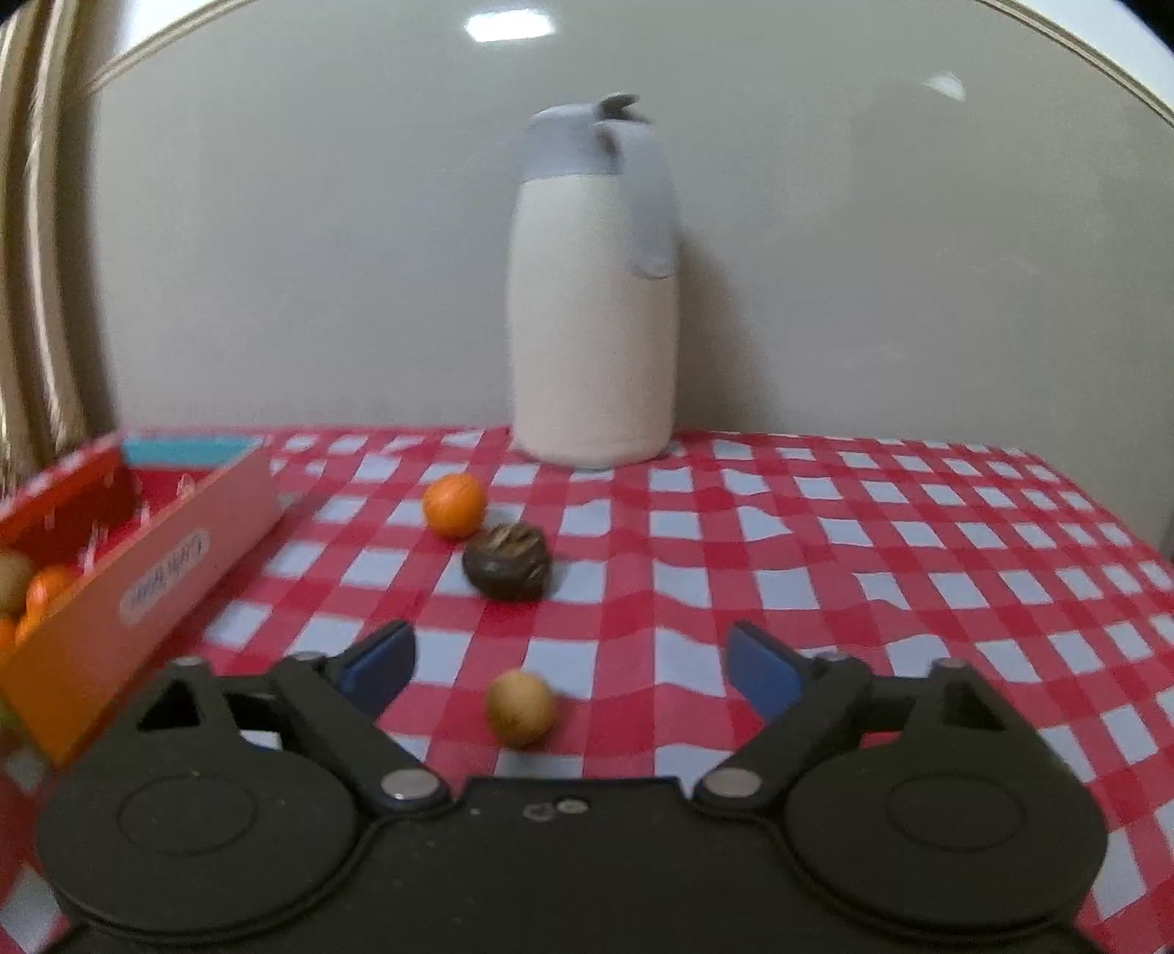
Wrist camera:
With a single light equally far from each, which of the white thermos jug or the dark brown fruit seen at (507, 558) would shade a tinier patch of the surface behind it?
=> the dark brown fruit
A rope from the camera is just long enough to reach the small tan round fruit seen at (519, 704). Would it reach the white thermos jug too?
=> no
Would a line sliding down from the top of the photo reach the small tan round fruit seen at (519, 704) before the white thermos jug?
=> no
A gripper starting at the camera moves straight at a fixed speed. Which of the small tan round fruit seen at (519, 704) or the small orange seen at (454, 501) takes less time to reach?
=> the small tan round fruit
